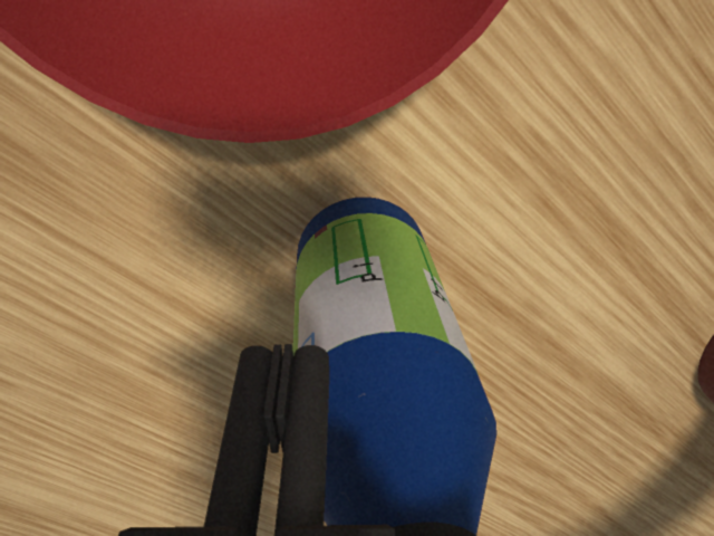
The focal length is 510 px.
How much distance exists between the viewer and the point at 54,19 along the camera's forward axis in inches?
5.08

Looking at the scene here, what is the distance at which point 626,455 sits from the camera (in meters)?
0.30

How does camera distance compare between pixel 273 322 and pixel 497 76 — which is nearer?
pixel 497 76

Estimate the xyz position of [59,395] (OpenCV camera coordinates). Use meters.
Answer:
(-0.139, 0.060, 0.240)

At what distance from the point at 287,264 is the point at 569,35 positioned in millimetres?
133

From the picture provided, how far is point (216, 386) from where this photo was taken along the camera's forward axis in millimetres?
245

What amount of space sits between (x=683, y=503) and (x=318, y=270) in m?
0.31

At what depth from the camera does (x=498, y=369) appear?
0.25 meters

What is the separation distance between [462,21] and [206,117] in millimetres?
71

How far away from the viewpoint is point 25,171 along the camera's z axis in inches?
7.22

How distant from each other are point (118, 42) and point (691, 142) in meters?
0.20

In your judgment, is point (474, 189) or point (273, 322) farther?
point (273, 322)

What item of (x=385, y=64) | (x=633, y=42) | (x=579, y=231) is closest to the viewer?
(x=385, y=64)

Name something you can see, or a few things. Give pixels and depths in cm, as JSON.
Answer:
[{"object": "bottle", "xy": [392, 375], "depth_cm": 11.6}]

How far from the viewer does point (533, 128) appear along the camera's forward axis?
190 millimetres

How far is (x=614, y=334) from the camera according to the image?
0.25 metres

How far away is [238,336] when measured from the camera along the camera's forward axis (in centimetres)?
23.0

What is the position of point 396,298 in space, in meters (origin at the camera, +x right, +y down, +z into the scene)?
(0.011, 0.008, 0.141)
